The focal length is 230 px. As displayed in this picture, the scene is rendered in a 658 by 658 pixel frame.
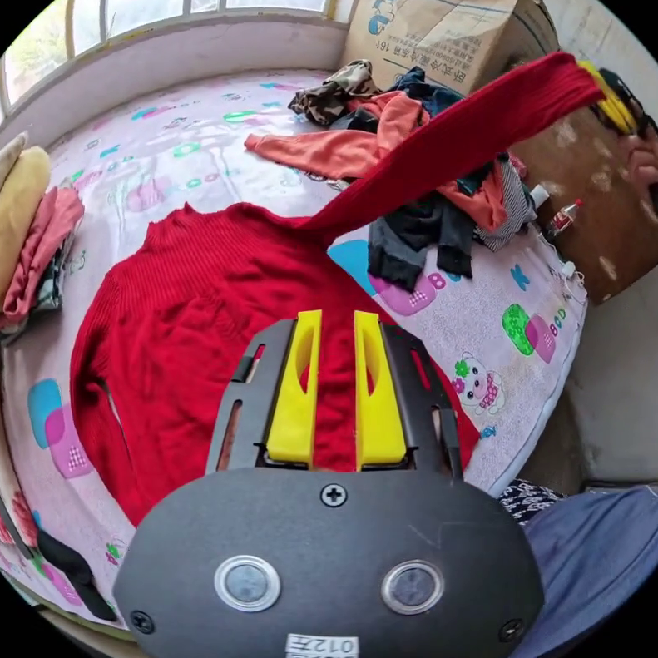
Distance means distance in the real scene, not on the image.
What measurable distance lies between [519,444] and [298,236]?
2.163 feet

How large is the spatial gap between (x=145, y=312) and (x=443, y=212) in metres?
0.701

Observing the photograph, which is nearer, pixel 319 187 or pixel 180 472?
pixel 180 472

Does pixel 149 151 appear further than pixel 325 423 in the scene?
Yes

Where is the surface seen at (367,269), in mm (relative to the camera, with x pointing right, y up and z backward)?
(79, 121, -465)

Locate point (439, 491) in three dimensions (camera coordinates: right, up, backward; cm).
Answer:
(2.8, -4.2, -4.8)

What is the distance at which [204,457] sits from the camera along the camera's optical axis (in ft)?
0.914

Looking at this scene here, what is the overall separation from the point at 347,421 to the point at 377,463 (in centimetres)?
29.3

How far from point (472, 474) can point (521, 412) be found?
208 mm

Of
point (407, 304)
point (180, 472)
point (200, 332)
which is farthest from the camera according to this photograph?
point (407, 304)

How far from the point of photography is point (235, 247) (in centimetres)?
40.6

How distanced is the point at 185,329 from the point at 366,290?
0.333m

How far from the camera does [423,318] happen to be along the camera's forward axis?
45.3 centimetres

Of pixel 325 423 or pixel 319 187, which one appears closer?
pixel 325 423

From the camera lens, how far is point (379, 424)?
7.2 cm

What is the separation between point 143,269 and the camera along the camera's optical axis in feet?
1.172

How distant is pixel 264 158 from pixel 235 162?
89 millimetres

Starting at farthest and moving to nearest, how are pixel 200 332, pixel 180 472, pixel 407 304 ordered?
pixel 407 304
pixel 200 332
pixel 180 472

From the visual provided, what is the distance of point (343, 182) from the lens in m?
0.551

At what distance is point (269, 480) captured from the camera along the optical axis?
0.169 ft

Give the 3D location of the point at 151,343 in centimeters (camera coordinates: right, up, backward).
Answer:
(-29.0, -2.6, -31.9)

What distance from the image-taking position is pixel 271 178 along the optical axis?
0.524 meters

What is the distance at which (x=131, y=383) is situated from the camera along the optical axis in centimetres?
29.0
